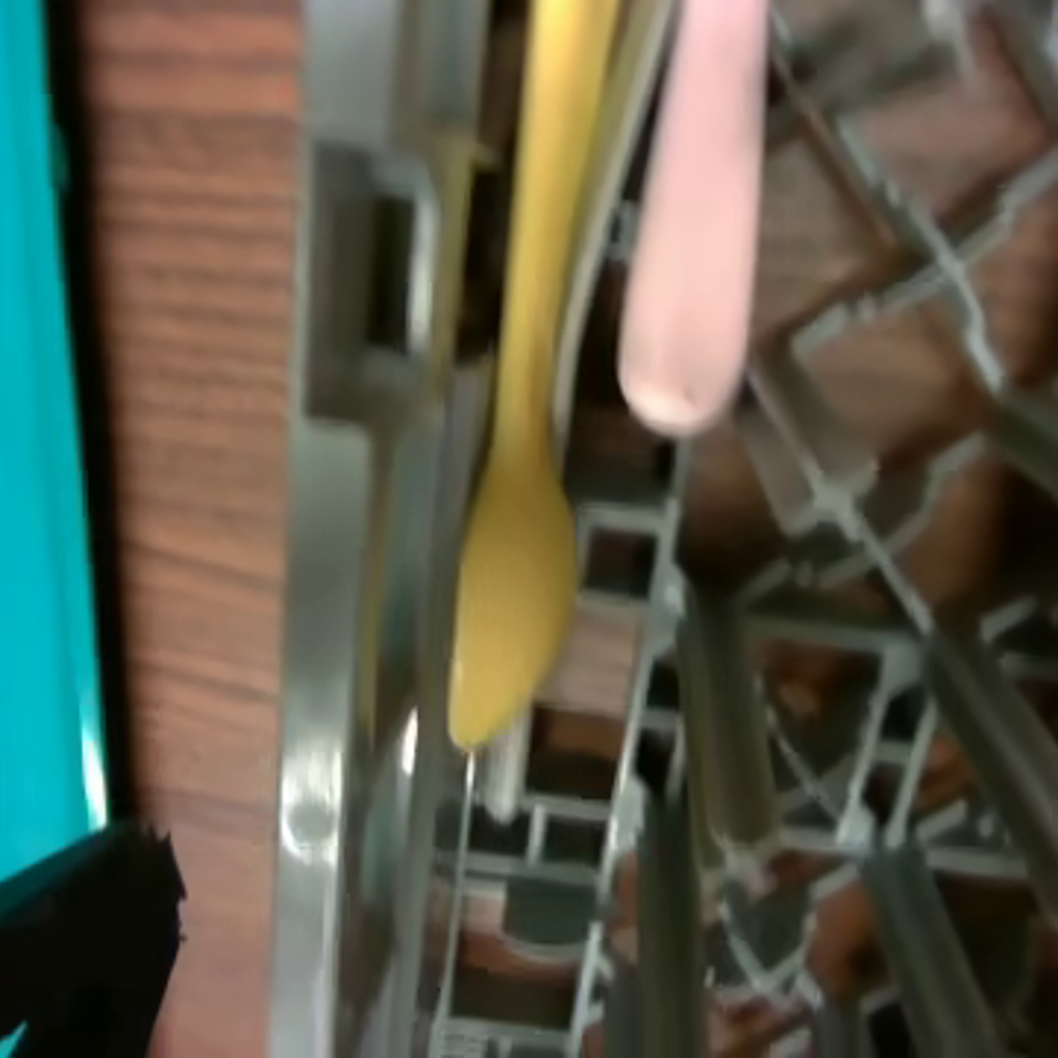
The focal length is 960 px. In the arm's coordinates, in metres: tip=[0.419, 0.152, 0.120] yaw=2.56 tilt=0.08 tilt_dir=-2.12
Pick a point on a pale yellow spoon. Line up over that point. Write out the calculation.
Pale yellow spoon: pixel (521, 533)
Going straight down, the gripper lands at: (624, 538)
Offset right in the picture ~ -0.017 m
Offset up in the picture ~ 0.010 m
Picture right, in the arm's axes = (cos(yaw), sin(yaw)) = (cos(2.56), sin(2.56)) = (-0.836, 0.549)
Picture up, in the arm's axes = (-sin(yaw), cos(yaw)) = (-0.549, -0.836)
Move = offset right * picture right + offset up * picture up = -0.017 * (-0.836, 0.549) + 0.010 * (-0.549, -0.836) = (0.009, -0.018) m
Goal = tip + move = (0.419, 0.152) + (0.009, -0.018) = (0.428, 0.134) m
Length of the move = sqrt(0.009**2 + (-0.018)**2) = 0.02012 m
Lined up before the move (within 0.02 m)? 0.02012 >= 0.02, so no
